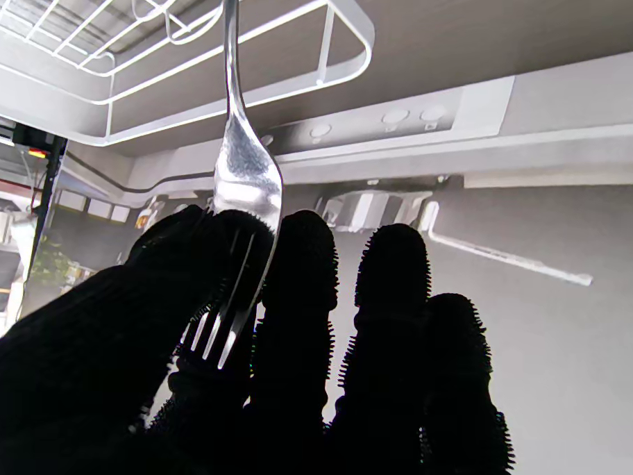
The estimated depth of the surface at column 110, row 15 from the camera is 34.9 centimeters.
The distance from the camera to the surface at column 19, row 228 is 237.7 centimeters.
The surface at column 74, row 351 sits 5.6 centimeters from the camera.
Measured from the camera, the surface at column 613, row 30 is 27.7 centimeters away.
